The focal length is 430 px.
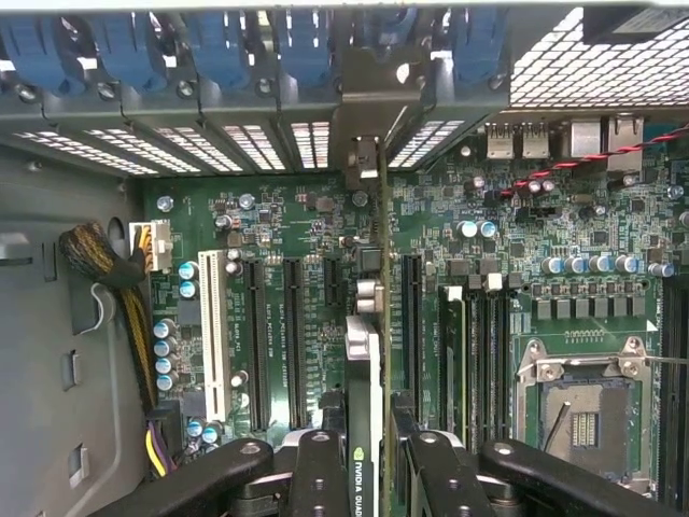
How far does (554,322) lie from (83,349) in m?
0.229

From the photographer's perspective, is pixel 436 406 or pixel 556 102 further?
pixel 436 406

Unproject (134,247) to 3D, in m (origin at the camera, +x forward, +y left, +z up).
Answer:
(0.188, 0.093, 0.007)

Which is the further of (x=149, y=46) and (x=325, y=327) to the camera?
(x=325, y=327)

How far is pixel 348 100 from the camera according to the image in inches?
4.30

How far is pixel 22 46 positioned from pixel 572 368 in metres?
0.261

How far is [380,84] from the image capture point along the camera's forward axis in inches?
4.24

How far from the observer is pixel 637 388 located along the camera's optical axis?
232mm

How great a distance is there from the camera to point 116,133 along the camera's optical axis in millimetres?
128

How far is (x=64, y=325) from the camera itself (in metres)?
0.160

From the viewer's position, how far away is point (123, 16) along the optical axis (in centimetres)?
9.1

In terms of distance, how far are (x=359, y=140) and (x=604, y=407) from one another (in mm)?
202

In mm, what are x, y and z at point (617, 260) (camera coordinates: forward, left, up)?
(227, -148, 2)

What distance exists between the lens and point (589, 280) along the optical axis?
22.8 centimetres

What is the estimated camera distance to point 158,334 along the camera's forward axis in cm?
21.6

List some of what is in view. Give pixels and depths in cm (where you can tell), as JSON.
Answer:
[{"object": "CPU socket", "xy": [581, 409], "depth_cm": 23.0}, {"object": "gpu", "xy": [366, 355]}, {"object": "motherboard", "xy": [270, 217], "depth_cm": 22.0}]

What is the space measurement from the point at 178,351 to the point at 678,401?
274 millimetres

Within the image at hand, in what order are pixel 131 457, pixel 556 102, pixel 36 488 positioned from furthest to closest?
1. pixel 131 457
2. pixel 556 102
3. pixel 36 488
